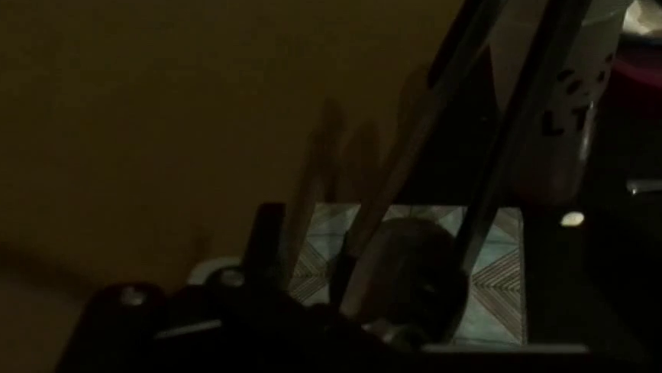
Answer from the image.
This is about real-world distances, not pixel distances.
Input: The spot at pixel <426, 8> to the spot at pixel <125, 188>, how far?
Output: 344 mm
Input: The spot at pixel <230, 221> to the spot at pixel <79, 108>, how far?
Output: 141 mm
Input: The spot at pixel <301, 217> to the spot at pixel <151, 166>, how far?
Output: 163 mm
Input: Is the spot at pixel <230, 221> less than 200 mm from the camera?
Output: No
Input: So how far away from us is the spot at pixel <426, 8> in this picture?
Output: 526 mm
Input: Distance of the spot at pixel <125, 188> from the lens?
Output: 307 mm
Input: How much deeper does the spot at pixel <382, 46> sit in the image than the spot at pixel <151, 166>?
Output: 164 mm
